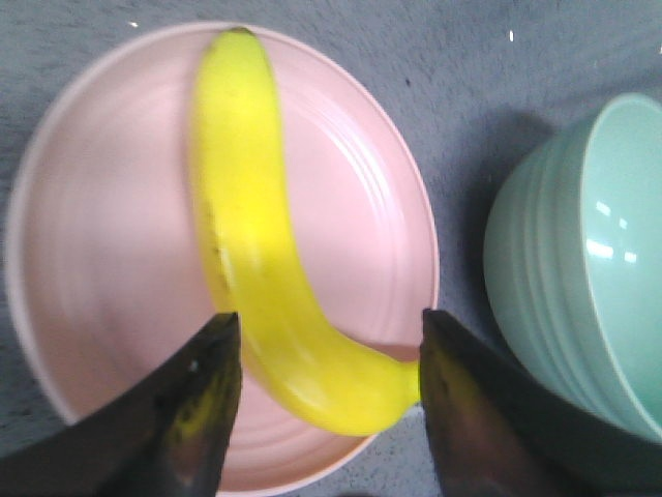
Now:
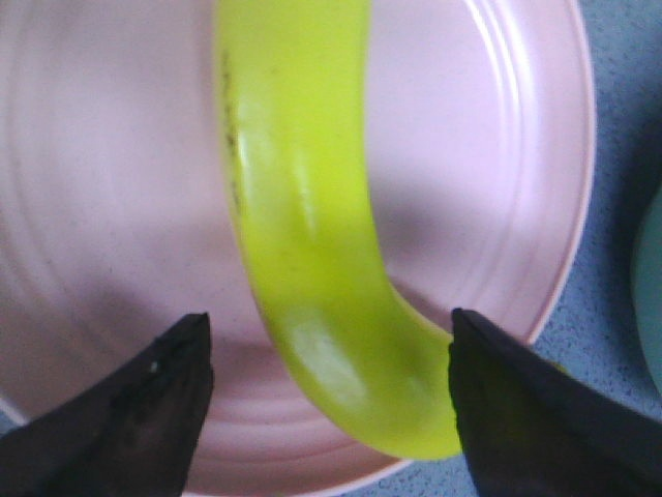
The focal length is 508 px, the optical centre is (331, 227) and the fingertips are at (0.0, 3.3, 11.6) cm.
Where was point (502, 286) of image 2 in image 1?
[399, 316]
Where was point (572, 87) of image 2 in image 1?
[410, 181]
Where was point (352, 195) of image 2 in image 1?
[293, 270]
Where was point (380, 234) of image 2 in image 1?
[316, 294]
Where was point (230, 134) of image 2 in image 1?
[215, 246]
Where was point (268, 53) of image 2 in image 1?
[233, 199]
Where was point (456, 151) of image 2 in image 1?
[350, 233]
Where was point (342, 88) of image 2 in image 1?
[278, 210]
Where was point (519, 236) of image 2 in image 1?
[402, 281]
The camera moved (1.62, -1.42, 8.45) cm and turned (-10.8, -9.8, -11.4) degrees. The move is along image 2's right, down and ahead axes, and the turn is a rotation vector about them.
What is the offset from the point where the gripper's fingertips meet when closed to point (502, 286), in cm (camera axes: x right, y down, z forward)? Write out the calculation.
Same point in image 1: (399, 316)
Lens distortion: small
Corrected for the turn = (399, 316) rotated by (10.8, 9.8, 11.4) degrees = (478, 242)
Parallax in y = 242 - 286 = -44 px
Pixels from centre = 242 - 227 = 15 px
Depth = (focal length · move down - pixels from centre · move ahead) / parallax = (508 · (-1.42) - 15 · 8.45) / (-44) = (-721.36 - 126.75) / (-44) = -848.11 / (-44) = 19.3 cm
Right of the camera = (x - centre x) · depth / focal length = (502 - 331) · 19.3 / 508 = 6.5 cm
Down from the camera = (y - centre y) · depth / focal length = (286 - 227) · 19.3 / 508 = 2.2 cm
Offset = (right, down, depth) - fingertips = (6.5, 2.2, 19.3) - (0.0, 3.3, 11.6) = (6.5, -1.1, 7.7) cm
Between the fingers? no
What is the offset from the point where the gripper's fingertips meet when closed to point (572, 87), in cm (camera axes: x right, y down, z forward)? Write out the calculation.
Same point in image 1: (410, 181)
Lens distortion: small
Corrected for the turn = (410, 181) rotated by (10.8, 9.8, 11.4) degrees = (525, 105)
Parallax in x = 525 - 572 = -47 px
Pixels from centre = 525 - 331 = 194 px
Depth = (focal length · move right - pixels from centre · move ahead) / parallax = (508 · 1.62 - 194 · 8.45) / (-47) = (822.96 - 1639.3) / (-47) = -816.34 / (-47) = 17.4 cm
Right of the camera ≈ 8.1 cm
Down from the camera ≈ -4.7 cm
Offset = (right, down, depth) - fingertips = (8.1, -4.7, 17.4) - (0.0, 3.3, 11.6) = (8.1, -8.0, 5.8) cm
Between the fingers? no
